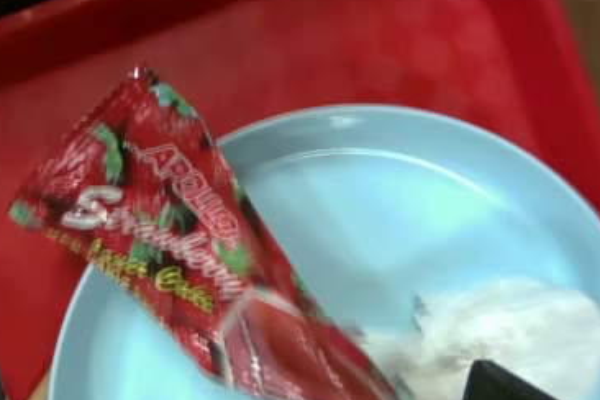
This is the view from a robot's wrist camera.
Q1. To centre the wrapper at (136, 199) by extending the frame, which side should I extend, right or left?
A1. left

Q2. Which side edge of the frame is the wrapper closest to: right or left?
A2. left

